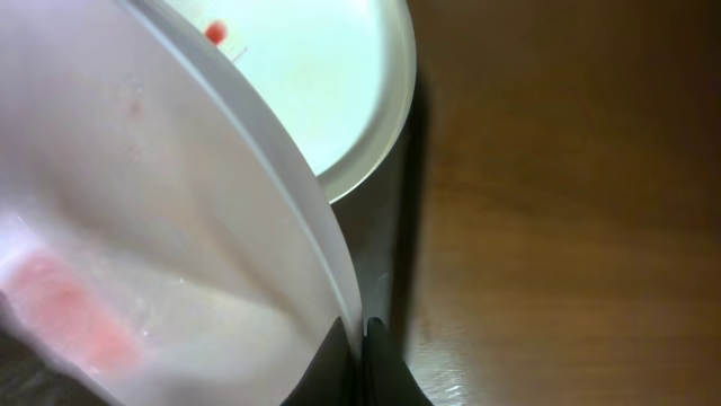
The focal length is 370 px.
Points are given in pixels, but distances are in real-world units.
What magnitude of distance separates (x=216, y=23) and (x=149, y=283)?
0.554ft

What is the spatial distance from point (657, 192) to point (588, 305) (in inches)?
5.42

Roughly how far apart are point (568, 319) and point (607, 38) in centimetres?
26.1

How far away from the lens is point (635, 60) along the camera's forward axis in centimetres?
35.1

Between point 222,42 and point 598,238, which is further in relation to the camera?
point 598,238

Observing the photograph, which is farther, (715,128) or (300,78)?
(715,128)

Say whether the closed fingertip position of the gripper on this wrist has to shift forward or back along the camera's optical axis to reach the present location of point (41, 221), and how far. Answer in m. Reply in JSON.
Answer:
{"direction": "forward", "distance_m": 0.022}

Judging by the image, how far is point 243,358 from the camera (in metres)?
0.115

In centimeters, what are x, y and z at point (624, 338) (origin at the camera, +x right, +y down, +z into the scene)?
(23.8, 12.2, 32.3)

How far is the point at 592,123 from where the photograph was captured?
1.073ft

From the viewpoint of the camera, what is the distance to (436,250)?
0.880ft

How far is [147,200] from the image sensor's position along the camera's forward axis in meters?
0.105

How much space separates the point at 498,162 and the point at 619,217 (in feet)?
0.456

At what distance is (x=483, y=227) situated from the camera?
0.283 metres

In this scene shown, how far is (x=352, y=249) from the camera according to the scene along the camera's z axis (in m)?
0.248

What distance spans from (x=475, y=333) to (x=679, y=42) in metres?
0.371

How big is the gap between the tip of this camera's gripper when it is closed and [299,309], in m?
0.018

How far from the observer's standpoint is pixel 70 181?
0.109m

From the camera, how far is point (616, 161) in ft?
1.095

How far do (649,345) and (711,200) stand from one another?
0.558 feet

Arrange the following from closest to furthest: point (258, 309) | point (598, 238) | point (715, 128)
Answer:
1. point (258, 309)
2. point (598, 238)
3. point (715, 128)

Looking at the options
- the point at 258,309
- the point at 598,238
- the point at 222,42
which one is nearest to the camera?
the point at 258,309

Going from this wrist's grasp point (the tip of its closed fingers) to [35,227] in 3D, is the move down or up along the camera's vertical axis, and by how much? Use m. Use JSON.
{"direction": "up", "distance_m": 0.026}

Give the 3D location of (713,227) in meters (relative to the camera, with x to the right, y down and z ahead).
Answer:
(0.365, 0.026, 0.371)

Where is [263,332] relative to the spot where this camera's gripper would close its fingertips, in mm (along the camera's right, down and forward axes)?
(-28, 4, 14)

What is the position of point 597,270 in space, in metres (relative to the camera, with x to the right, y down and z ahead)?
(0.211, 0.060, 0.318)

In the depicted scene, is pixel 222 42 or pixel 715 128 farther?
pixel 715 128
